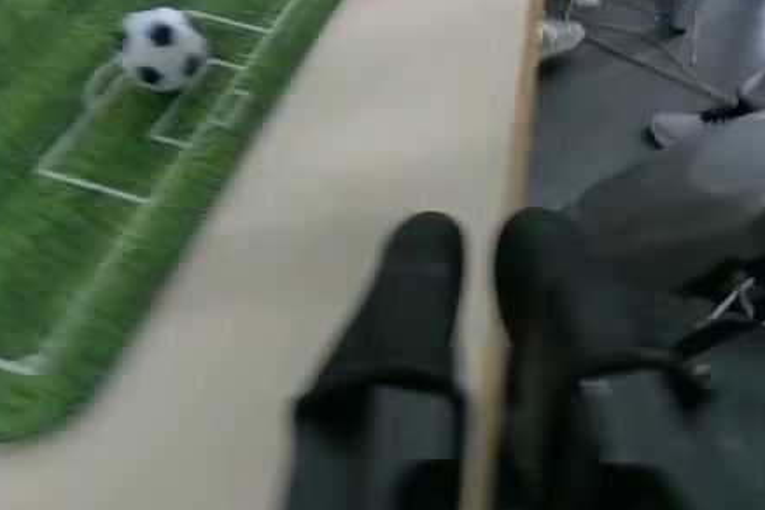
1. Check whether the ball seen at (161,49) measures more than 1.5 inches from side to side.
No
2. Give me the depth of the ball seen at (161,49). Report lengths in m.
0.187 metres
